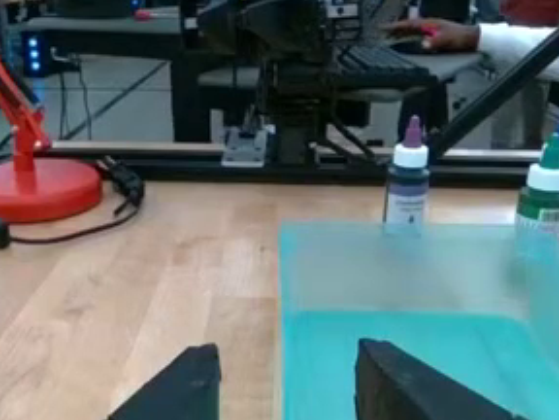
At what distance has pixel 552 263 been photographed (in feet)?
1.391

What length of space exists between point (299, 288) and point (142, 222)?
0.733ft

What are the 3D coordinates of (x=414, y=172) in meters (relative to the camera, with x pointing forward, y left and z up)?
(0.534, -0.110, 0.030)

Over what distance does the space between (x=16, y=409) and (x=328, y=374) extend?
0.188 meters

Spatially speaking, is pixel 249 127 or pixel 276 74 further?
pixel 249 127

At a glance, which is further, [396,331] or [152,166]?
[152,166]

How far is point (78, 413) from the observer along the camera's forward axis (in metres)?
0.343

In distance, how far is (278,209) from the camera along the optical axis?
66.5 centimetres

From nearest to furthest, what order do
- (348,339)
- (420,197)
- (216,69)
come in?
(348,339) → (420,197) → (216,69)

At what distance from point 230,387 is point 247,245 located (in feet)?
0.694

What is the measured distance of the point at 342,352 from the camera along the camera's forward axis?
414 mm

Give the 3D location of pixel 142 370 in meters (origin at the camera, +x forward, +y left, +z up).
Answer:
(0.386, 0.087, -0.101)

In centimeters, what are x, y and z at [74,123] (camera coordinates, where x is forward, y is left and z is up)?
(380.7, 126.6, 53.0)

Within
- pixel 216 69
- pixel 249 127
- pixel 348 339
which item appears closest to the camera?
pixel 348 339

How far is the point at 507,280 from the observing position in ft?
1.511

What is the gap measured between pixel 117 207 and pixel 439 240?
0.344 meters

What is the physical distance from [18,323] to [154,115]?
3545 millimetres

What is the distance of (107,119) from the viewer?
12.244ft

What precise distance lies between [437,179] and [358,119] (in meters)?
0.259

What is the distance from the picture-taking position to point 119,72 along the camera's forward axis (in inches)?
188.20

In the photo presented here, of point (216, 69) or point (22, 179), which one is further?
point (216, 69)

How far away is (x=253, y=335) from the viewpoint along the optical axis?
1.414ft

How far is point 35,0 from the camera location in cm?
552.7
